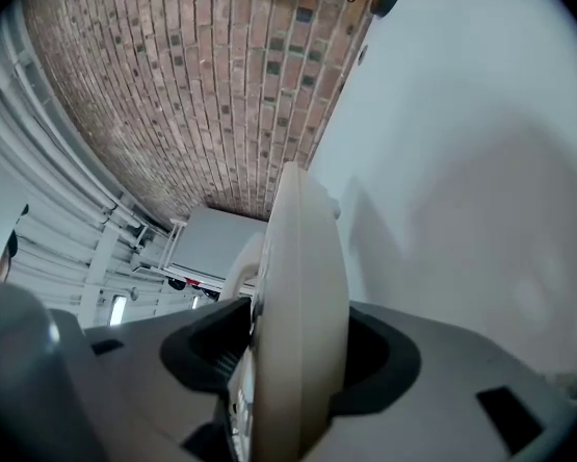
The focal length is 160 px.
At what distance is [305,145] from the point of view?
0.607 m

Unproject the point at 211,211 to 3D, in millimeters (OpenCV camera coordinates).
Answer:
(-600, -147, 1140)

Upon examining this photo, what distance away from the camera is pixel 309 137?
1.871 feet

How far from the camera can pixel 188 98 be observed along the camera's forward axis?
43.6 centimetres

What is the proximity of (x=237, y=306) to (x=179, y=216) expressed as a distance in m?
1.986

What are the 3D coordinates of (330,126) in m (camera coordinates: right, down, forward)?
(0.143, -0.353, 0.460)

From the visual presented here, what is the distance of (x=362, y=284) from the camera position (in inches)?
6.74

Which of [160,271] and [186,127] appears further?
[160,271]

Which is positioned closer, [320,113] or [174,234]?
[320,113]

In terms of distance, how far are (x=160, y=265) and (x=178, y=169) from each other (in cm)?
109.6

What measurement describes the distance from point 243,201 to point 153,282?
2847mm

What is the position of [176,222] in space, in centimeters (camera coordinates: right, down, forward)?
(-125.8, -9.0, 153.2)

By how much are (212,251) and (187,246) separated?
192 mm

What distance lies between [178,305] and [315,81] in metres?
4.780

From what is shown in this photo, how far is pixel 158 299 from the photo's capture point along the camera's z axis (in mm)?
2561

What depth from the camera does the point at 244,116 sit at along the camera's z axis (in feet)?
1.686

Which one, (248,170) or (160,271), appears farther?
(160,271)

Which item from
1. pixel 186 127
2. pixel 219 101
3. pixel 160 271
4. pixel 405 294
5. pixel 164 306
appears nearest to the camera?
pixel 405 294

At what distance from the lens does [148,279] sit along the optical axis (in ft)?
7.249

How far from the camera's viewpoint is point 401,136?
0.461 feet

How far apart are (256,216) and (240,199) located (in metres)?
0.253

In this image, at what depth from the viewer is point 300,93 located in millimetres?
412

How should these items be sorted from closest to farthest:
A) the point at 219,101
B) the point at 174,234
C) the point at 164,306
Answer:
the point at 219,101 < the point at 174,234 < the point at 164,306
